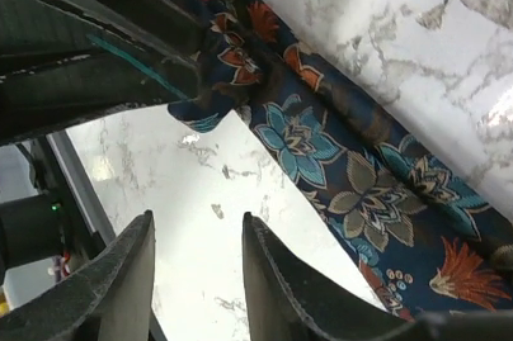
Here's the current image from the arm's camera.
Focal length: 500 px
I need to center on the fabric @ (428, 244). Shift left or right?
Looks like right.
